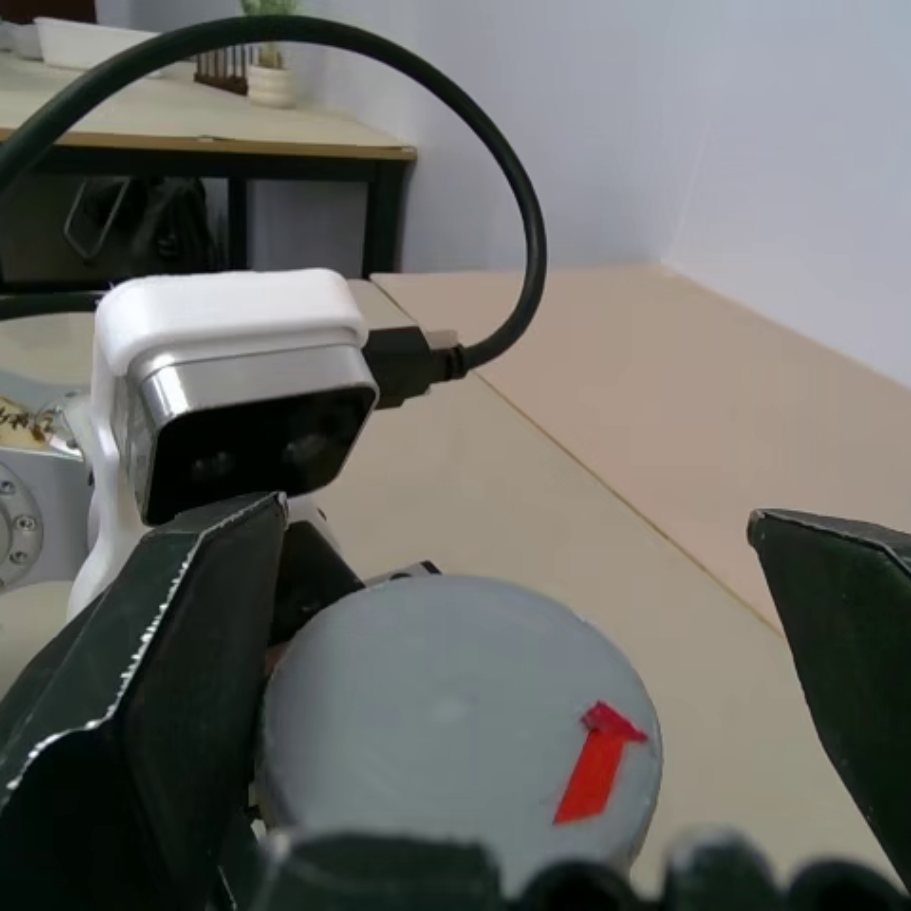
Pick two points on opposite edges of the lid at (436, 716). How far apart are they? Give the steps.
True size ~ 4.5 cm
Edges: (274, 673), (661, 776)
Apparent size = sqrt((661 - 274)**2 + (776 - 673)**2) = 400 px
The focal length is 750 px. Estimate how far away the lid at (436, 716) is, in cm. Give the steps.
Distance from the camera = focal length * true size / apparent size = 750 * 4.5 / 400 = 8.4 cm
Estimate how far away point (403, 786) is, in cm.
7.5
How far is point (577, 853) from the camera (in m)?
0.072
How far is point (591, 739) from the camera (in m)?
0.082
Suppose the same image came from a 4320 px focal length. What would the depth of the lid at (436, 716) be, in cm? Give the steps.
Distance from the camera = focal length * true size / apparent size = 4320 * 4.5 / 400 = 48.6 cm
